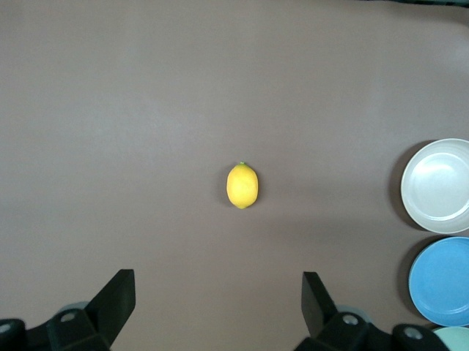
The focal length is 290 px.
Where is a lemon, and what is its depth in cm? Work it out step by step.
Position in the image: (242, 182)
Endpoints: (242, 162), (242, 208)
Apparent size = 208 − 162 = 46 px
Real size ≈ 9.2 cm
Distance = focal length × real size / apparent size = 290 × 9.2 / 46 = 58.0 cm
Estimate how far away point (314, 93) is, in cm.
59.0
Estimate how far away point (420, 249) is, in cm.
61.3
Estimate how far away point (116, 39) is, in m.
0.581
